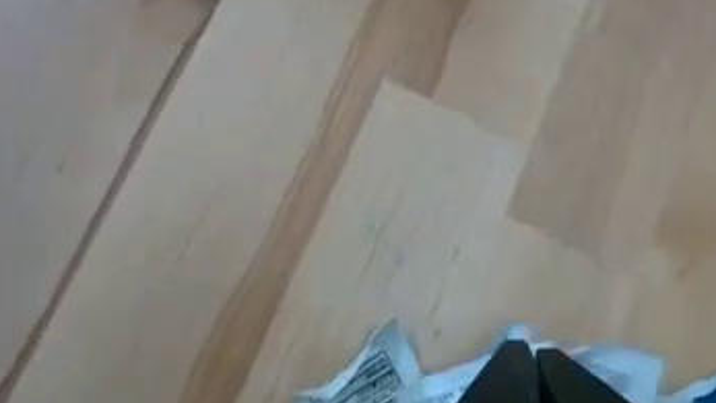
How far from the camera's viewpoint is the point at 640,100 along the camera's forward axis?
0.618 ft

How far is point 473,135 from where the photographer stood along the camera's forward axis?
7.09 inches

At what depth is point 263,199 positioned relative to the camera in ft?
0.558

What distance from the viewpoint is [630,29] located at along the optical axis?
0.631ft

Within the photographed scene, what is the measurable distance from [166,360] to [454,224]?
0.077m

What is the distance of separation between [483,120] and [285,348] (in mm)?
79

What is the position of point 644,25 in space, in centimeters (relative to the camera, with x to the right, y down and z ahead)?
(8.6, -5.3, 19.3)

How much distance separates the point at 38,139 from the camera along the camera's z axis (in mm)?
167

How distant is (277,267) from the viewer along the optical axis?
6.58 inches

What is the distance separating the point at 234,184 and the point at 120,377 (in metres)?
0.051

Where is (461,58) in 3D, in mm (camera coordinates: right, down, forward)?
(29, -39, 184)

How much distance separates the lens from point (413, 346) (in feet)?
0.547

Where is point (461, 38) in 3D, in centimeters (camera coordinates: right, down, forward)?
(2.9, -4.4, 18.5)

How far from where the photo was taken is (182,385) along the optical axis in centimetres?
15.9

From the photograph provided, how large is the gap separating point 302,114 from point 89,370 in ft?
0.252

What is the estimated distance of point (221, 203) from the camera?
0.169 m

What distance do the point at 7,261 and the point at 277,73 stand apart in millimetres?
74
